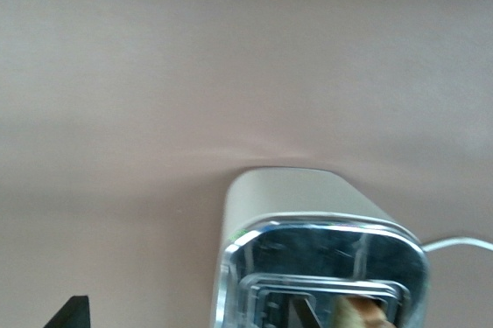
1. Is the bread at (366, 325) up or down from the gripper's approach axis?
down
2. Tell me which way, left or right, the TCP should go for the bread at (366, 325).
right
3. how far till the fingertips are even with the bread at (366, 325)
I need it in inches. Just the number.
2.5
